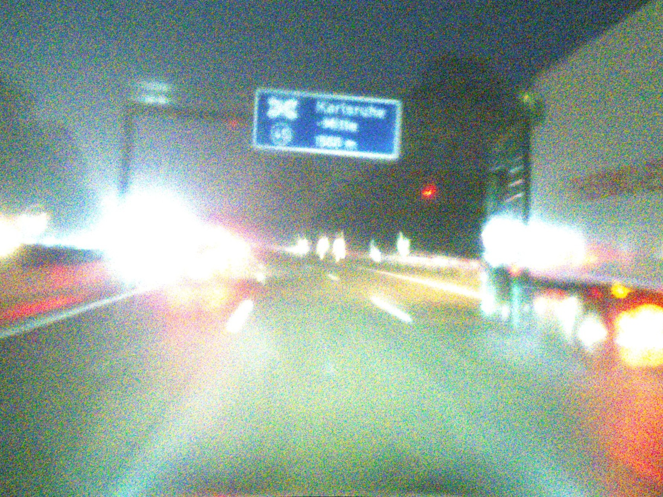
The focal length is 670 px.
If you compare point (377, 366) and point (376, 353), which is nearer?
point (377, 366)

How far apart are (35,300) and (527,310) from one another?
11508 mm

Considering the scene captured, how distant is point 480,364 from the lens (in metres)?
8.86

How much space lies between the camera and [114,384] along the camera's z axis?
24.4ft

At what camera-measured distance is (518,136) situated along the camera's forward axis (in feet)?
38.4

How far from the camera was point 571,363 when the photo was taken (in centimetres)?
829

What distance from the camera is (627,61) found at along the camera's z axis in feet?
25.1

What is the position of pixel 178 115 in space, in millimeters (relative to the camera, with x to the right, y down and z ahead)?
(-6785, -5616, 29551)

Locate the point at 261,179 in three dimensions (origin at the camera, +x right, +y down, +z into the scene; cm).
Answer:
(-315, -296, 2987)

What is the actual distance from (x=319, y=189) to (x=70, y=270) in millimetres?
13545

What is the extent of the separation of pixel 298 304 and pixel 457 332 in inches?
270

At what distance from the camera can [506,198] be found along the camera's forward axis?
39.4ft

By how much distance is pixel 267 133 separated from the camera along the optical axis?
1169 inches

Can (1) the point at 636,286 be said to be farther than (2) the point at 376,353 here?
No

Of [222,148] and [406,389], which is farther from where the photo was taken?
[222,148]

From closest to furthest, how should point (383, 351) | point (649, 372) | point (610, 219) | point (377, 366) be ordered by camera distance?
point (649, 372), point (610, 219), point (377, 366), point (383, 351)

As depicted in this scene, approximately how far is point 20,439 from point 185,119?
25.7m

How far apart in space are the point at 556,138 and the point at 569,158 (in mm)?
1082

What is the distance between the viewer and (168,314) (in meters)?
14.9

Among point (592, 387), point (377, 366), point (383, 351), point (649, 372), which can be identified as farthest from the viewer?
point (383, 351)

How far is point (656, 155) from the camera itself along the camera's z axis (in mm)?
7072

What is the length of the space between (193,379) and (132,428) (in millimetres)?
2030

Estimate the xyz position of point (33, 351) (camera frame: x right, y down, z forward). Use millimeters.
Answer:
(-4411, 1450, 9864)
